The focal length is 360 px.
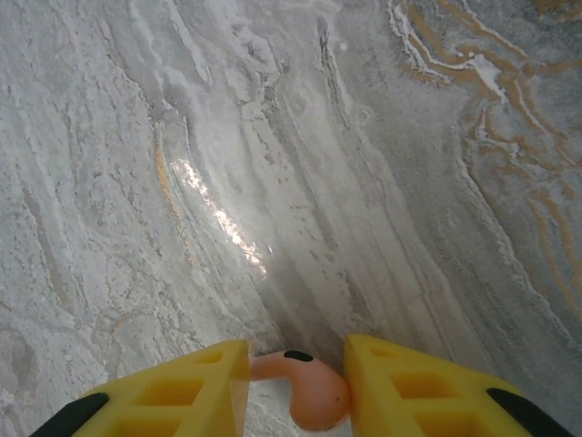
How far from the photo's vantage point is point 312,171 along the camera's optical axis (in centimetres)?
9.0

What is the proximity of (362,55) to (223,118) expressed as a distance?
0.128 feet

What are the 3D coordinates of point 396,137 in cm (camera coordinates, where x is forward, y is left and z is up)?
(8.3, -2.4, 1.9)

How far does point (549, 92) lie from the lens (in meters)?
0.072

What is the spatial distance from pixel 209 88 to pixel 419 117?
0.055 metres

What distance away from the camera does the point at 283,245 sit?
0.315 feet

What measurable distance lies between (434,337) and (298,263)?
3.8 centimetres

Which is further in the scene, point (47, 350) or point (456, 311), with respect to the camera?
point (47, 350)

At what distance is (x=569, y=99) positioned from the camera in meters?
0.072

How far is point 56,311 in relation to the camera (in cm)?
12.7

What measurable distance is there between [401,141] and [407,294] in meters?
0.037

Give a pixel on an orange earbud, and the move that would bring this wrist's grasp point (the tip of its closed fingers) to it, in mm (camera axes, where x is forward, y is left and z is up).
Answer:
[314, 401], offset (-10, -4, -8)

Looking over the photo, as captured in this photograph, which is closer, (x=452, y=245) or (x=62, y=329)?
(x=452, y=245)

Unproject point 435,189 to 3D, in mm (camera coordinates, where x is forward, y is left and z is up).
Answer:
(82, -33, 7)

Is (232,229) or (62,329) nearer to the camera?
(232,229)

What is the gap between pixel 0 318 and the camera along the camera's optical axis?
0.138 meters

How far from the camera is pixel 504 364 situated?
8.3 cm

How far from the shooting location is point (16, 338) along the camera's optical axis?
0.137 m
